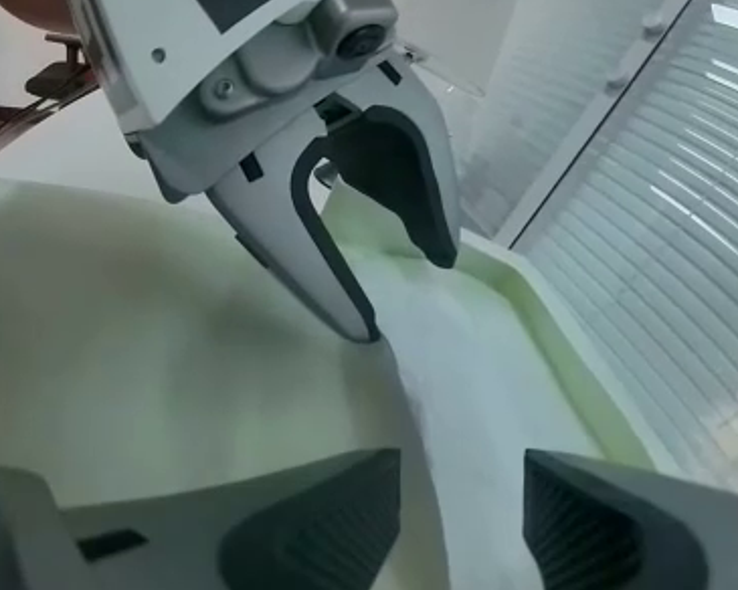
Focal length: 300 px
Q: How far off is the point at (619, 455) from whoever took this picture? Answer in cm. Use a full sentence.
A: The scene depth at the point at (619, 455) is 16.1 cm.
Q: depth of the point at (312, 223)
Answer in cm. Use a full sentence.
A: The point at (312, 223) appears at a camera distance of 11.9 cm.
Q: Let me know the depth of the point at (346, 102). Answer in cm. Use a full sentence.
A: The point at (346, 102) is at a depth of 11.3 cm.
